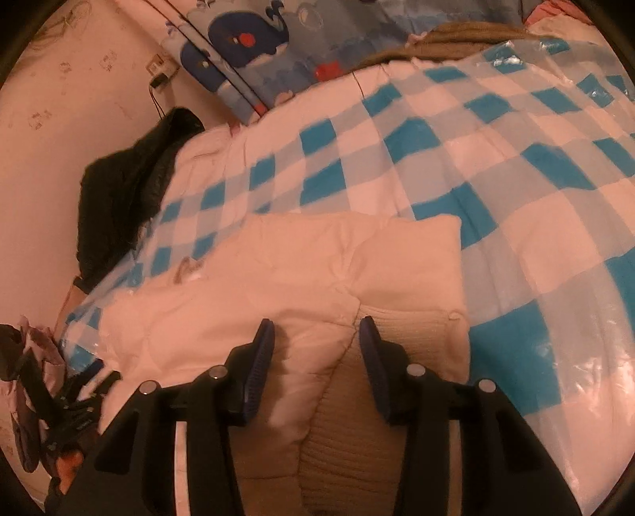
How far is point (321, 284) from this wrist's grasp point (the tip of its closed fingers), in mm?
39

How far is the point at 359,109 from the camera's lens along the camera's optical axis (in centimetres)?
29.6

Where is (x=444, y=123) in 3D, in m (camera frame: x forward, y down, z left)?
(0.197, -0.148, -0.130)

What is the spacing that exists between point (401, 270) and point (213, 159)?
1.710 ft

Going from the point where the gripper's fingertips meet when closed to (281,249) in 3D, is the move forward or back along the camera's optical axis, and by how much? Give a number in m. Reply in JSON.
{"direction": "forward", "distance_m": 0.080}

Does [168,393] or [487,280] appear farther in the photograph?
[487,280]

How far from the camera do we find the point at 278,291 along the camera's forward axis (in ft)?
0.485

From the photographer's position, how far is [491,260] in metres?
0.117

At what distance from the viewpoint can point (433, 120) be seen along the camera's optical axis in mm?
207

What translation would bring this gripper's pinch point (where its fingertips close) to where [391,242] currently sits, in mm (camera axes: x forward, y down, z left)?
(14, -51, -43)

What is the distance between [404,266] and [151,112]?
3.756 feet

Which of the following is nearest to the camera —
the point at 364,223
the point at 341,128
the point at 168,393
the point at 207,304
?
the point at 168,393

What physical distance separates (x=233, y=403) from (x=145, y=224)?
2.350 feet

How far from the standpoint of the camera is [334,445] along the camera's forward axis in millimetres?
88

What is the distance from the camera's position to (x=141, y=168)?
496 mm

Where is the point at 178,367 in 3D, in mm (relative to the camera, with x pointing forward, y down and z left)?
(142, 72, 99)

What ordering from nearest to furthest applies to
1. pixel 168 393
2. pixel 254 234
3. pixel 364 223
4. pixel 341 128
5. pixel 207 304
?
pixel 168 393 → pixel 207 304 → pixel 364 223 → pixel 254 234 → pixel 341 128

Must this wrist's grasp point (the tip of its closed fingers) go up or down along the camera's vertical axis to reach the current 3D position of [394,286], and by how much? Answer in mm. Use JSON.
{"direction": "up", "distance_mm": 26}

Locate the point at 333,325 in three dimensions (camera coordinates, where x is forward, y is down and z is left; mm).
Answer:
(127, 31, -8)

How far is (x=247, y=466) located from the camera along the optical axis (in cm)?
7.9

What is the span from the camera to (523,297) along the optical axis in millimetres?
92

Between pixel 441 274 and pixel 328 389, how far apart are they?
0.082 meters

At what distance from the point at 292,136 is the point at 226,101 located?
0.394m

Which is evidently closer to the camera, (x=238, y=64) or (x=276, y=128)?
(x=276, y=128)

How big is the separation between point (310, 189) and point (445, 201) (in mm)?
160

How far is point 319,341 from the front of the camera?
122mm

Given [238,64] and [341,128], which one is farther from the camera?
[238,64]
